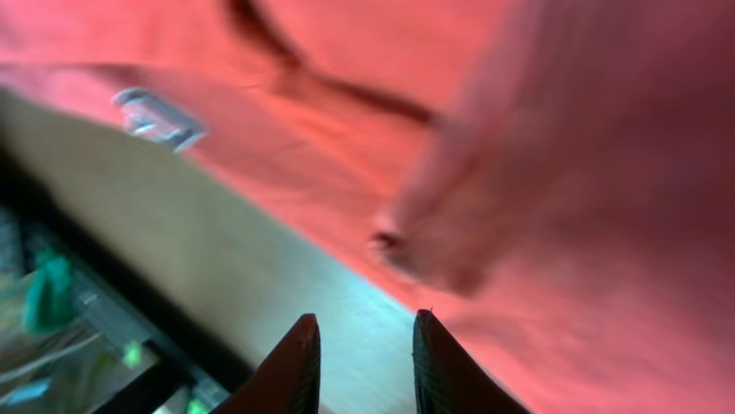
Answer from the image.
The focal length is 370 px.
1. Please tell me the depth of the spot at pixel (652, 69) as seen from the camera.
~0.092 meters
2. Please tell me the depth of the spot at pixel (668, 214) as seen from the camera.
~0.103 meters
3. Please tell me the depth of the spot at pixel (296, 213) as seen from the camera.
~0.163 meters
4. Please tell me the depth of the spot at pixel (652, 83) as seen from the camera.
~0.093 meters
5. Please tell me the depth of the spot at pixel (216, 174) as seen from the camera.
~0.172 meters
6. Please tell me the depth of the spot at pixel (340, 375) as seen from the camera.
~0.197 meters
